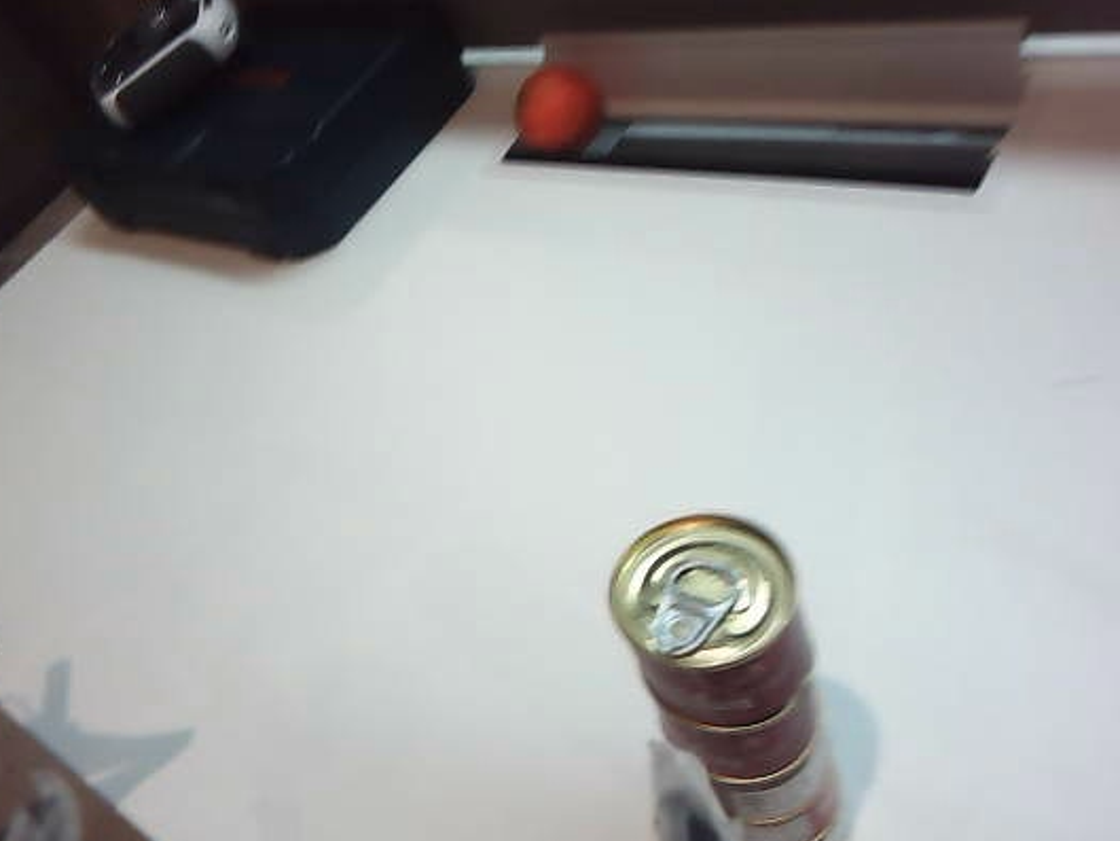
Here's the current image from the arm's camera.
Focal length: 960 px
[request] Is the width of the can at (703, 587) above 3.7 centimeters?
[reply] Yes
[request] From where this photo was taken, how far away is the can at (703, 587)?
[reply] 29.0 centimeters
